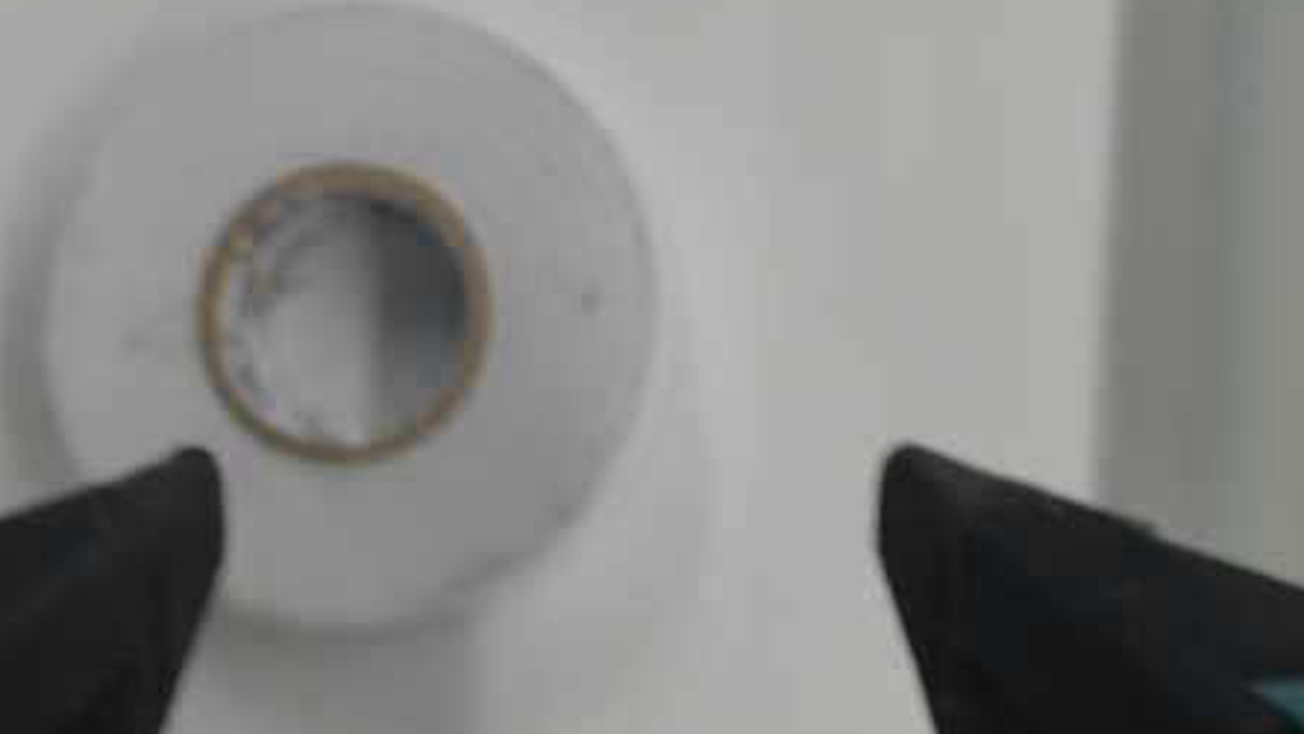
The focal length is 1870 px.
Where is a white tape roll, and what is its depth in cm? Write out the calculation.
Location: (356, 256)
Edge pixels: (138, 103), (577, 515)
Size in pixels = √((577 − 138)² + (515 − 103)²) = 602 px
Physical size ≈ 7.3 cm
Depth = focal length × physical size ÷ size in pixels = 1870 × 7.3 ÷ 602 = 22.7 cm
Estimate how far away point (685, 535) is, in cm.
23.4
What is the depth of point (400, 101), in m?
0.220
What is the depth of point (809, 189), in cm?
23.3
